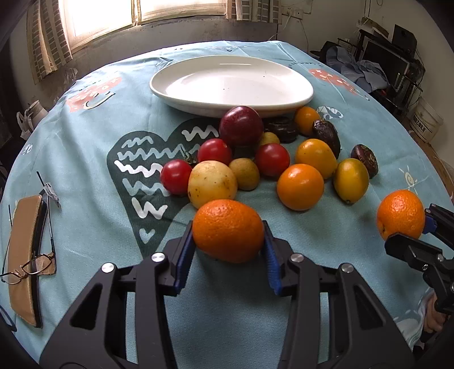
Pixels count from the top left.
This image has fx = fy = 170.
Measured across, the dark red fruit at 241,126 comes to 4.0 centimeters.
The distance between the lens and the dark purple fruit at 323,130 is 15.9 centimeters.
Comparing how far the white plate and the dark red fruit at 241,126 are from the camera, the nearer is the dark red fruit.
